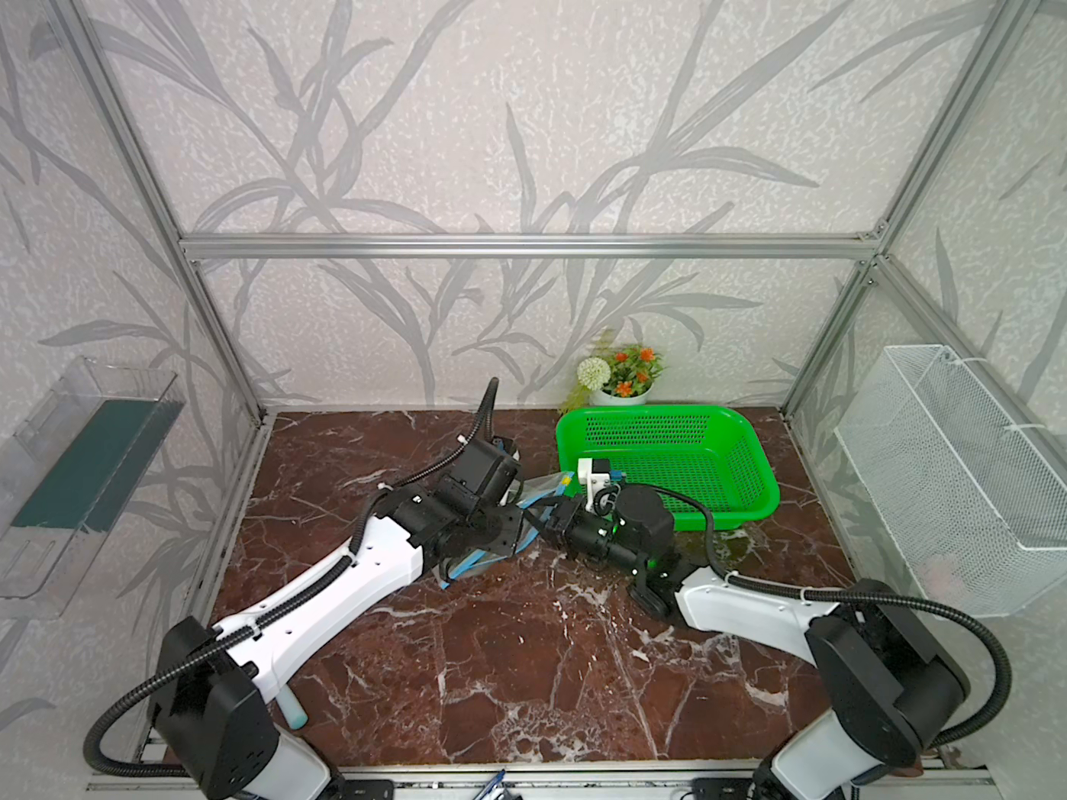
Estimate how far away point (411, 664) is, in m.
0.879
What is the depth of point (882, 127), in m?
0.837
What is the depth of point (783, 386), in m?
1.225
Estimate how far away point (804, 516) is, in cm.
106.4
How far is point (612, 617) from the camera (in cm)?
92.5
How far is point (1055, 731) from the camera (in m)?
0.687
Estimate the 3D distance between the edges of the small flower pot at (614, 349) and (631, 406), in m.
0.118
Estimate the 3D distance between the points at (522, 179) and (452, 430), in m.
0.507
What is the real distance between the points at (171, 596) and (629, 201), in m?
1.025
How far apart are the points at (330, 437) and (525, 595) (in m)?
0.539
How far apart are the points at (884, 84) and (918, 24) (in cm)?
7.0
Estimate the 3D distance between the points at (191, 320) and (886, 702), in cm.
114.8
